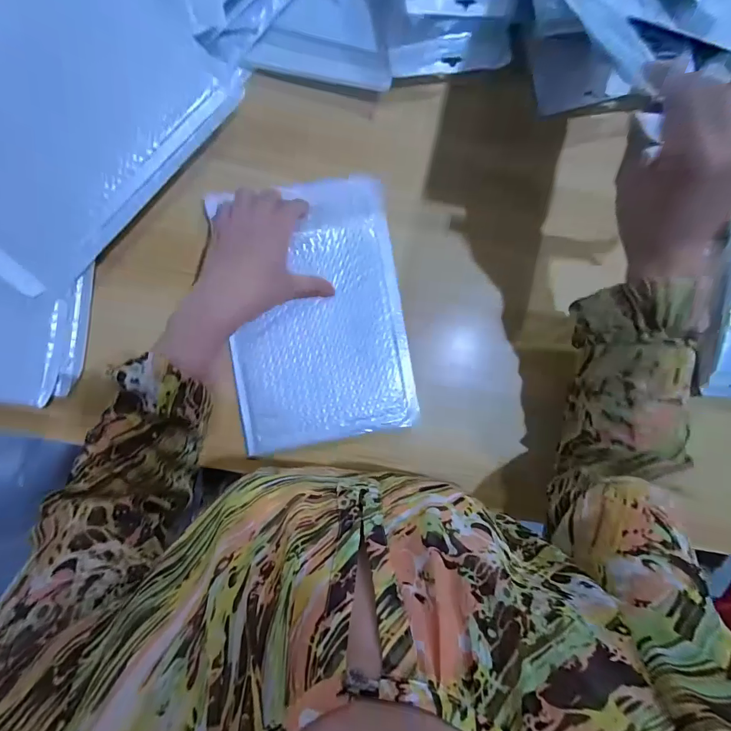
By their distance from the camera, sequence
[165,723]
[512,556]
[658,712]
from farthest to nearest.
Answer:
[512,556] → [658,712] → [165,723]

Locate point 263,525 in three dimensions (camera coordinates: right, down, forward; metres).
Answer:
(-0.062, 0.096, 0.230)

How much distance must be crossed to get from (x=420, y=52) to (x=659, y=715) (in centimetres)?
52.0

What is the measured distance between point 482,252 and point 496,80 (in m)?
0.186

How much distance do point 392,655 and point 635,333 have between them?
0.290m

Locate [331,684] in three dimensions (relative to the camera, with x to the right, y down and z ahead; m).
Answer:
(-0.014, 0.128, 0.153)

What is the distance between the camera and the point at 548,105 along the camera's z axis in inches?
17.00

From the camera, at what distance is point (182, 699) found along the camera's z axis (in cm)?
15.3

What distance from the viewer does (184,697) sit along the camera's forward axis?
154mm

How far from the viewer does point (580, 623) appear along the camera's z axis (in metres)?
0.196

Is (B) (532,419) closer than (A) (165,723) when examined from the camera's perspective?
No

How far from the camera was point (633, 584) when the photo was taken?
0.811 ft

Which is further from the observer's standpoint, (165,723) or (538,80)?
(538,80)

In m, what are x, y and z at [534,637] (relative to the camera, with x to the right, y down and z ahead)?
(0.081, 0.131, 0.188)

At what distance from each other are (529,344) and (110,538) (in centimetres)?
44.7

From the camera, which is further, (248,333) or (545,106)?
(545,106)

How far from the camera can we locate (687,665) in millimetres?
188

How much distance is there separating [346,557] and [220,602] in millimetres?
67

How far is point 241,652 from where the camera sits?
6.60 inches

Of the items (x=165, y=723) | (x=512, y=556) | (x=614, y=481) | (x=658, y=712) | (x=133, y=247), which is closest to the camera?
(x=165, y=723)

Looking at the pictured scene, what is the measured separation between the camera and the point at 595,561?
0.883 feet

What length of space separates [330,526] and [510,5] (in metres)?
0.503

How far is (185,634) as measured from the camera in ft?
0.577
